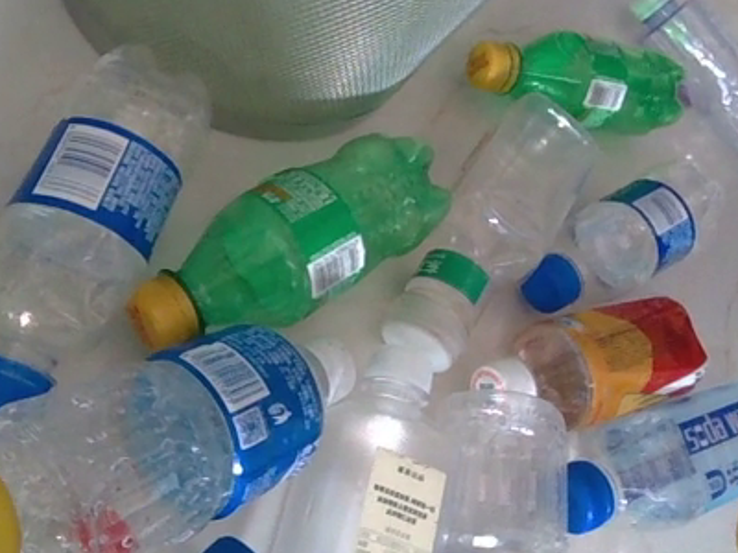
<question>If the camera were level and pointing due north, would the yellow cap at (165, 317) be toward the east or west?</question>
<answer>west</answer>
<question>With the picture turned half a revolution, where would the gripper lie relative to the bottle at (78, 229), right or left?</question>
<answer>left</answer>
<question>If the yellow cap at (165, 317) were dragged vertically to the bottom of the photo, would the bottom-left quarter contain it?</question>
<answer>yes</answer>
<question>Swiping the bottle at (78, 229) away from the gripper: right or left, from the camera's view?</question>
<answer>left</answer>
